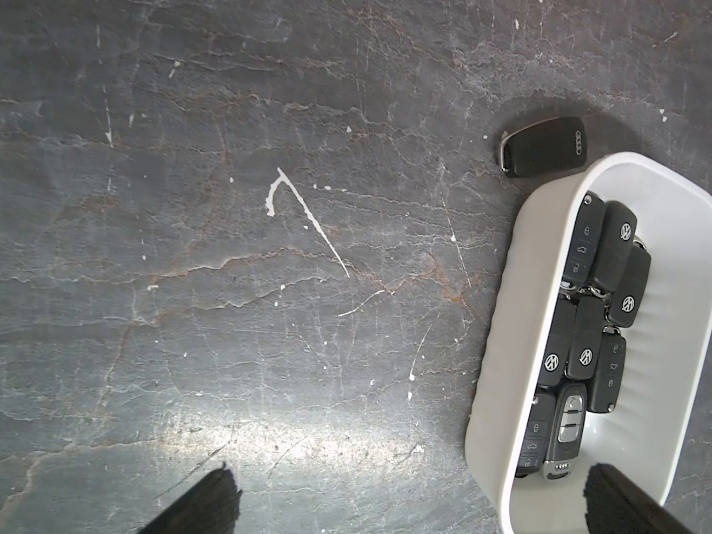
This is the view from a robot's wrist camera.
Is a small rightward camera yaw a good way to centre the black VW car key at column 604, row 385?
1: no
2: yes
2: yes
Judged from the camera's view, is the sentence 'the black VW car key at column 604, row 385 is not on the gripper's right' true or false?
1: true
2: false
2: false
